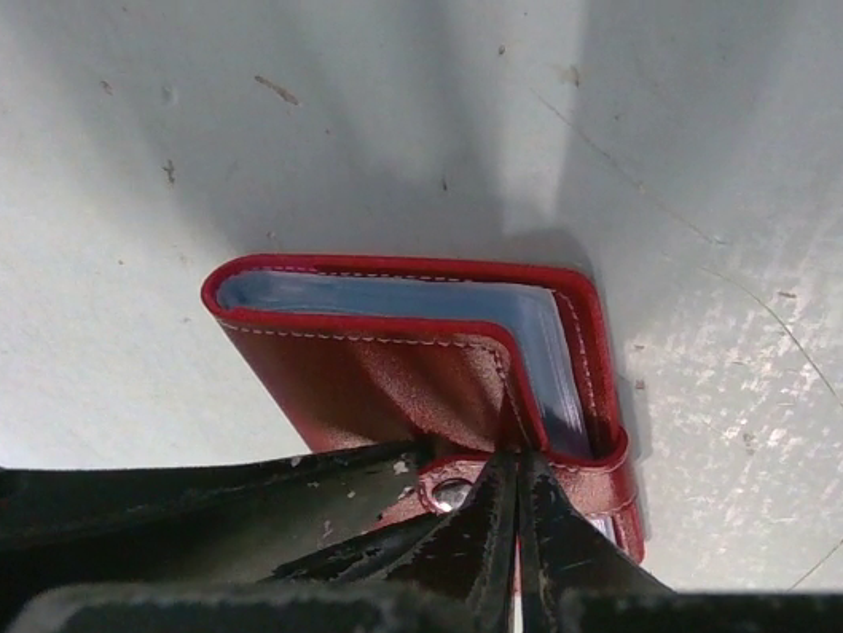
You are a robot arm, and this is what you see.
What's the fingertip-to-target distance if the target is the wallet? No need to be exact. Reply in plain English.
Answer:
The wallet sits 3cm from the gripper's fingertips.
